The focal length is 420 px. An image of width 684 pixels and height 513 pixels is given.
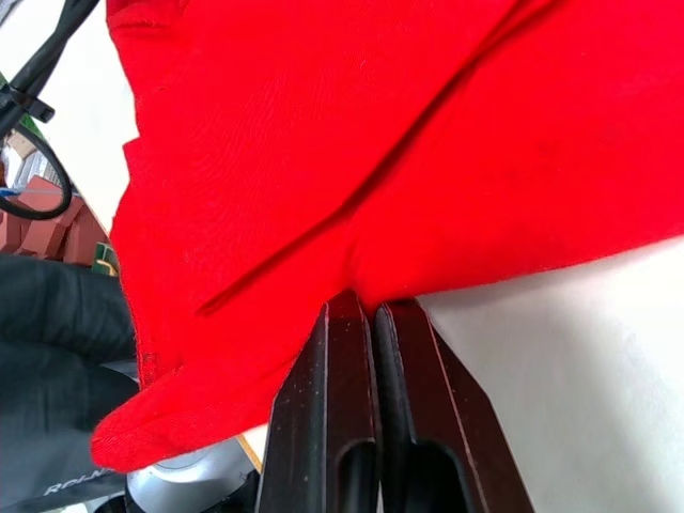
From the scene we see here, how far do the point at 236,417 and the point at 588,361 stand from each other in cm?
7.9

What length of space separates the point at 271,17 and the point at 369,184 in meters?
0.063

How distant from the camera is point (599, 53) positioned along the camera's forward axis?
8.3 centimetres

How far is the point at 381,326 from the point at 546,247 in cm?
3.5

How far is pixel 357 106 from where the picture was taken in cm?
9.7

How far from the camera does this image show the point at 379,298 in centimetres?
8.6

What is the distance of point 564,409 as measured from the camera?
0.085 meters

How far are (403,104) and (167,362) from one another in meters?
0.091

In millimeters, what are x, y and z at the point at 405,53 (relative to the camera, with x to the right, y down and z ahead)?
(14, -43, 94)

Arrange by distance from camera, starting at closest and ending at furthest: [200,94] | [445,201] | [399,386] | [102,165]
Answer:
[399,386]
[445,201]
[200,94]
[102,165]

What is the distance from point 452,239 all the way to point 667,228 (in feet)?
0.127

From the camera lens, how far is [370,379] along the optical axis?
6.4 cm

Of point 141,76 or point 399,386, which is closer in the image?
point 399,386

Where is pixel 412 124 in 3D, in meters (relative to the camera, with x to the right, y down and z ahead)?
(0.015, -0.027, 0.092)

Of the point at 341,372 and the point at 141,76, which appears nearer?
the point at 341,372

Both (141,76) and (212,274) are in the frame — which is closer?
(212,274)

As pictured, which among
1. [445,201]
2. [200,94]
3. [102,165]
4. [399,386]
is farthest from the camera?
[102,165]

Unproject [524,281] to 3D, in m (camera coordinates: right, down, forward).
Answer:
(0.039, 0.007, 0.090)

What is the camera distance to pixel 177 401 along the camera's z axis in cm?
10.7

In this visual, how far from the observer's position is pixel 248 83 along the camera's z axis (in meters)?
0.115

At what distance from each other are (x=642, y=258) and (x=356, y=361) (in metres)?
0.059

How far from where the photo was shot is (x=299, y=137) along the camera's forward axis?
102mm

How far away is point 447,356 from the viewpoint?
70 millimetres
